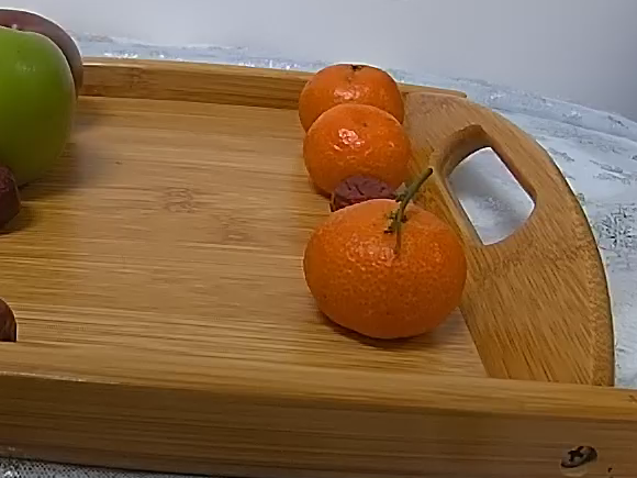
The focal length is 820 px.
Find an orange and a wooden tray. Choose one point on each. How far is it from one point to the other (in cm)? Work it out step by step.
Orange: pixel (353, 140), depth ≈ 26.6 cm
Wooden tray: pixel (152, 233), depth ≈ 24.5 cm
Gap in the image plane ≈ 7.4 cm
Depth gap = 26.6 − 24.5 = 2.1 cm
Distance = √(gap in the image plane² + depth gap²) = √(7.4² + 2.1²) = 7.7 cm
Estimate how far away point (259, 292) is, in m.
0.220
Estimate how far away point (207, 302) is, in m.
0.213
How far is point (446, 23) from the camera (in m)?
0.690
